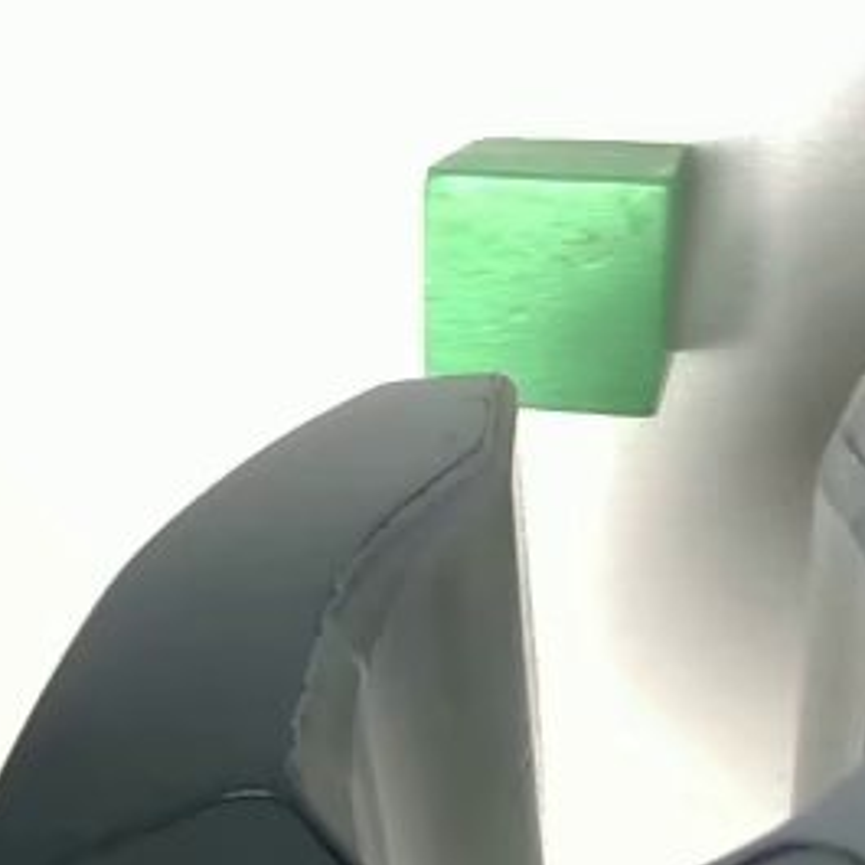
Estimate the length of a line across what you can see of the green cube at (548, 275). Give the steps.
Actual size ≈ 4.1 cm
Edge pixels: (425, 270), (670, 280)
Size in pixels = √((670 - 425)² + (280 - 270)²) = 245 px
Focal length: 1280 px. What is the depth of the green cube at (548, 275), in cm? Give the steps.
Distance = focal length × actual size / size in pixels = 1280 × 4.1 / 245 = 21.4 cm
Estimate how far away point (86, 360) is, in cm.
27.5
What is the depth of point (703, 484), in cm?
25.8
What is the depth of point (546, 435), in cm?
26.1
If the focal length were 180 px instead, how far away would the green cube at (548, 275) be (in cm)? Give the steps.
Distance = focal length × actual size / size in pixels = 180 × 4.1 / 245 = 3.0 cm
